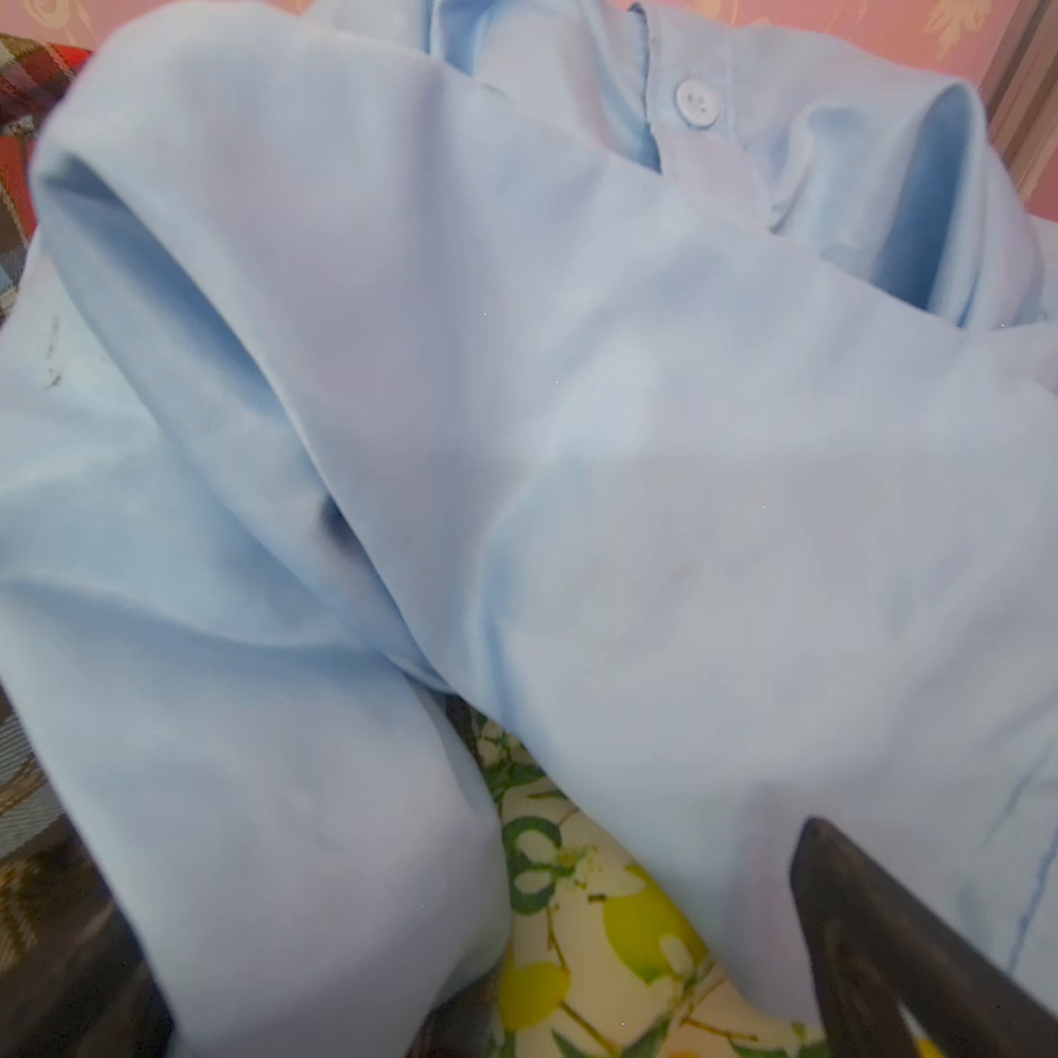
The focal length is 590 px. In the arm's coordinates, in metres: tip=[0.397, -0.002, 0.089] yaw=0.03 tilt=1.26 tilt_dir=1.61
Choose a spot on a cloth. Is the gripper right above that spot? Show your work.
Cloth: pixel (521, 391)
Going straight down, the gripper lands at: (493, 910)
Gap right in the picture ≈ 0.008 m
Gap up in the picture ≈ 0.067 m
Picture right, in the arm's axes = (cos(yaw), sin(yaw)) = (cos(0.03), sin(0.03)) = (1.000, 0.030)
Picture up, in the arm's axes = (-sin(yaw), cos(yaw)) = (-0.030, 1.000)
Move = gap right × picture right + gap up × picture up = 0.008 × (1.000, 0.030) + 0.067 × (-0.030, 1.000) = (0.006, 0.067) m
New position = tip + move = (0.397, -0.002) + (0.006, 0.067) = (0.403, 0.065) m
Distance to move = √(0.006² + 0.067²) = 0.067 m
Lined up (within 0.02 m)? 0.067 ≥ 0.02, so no
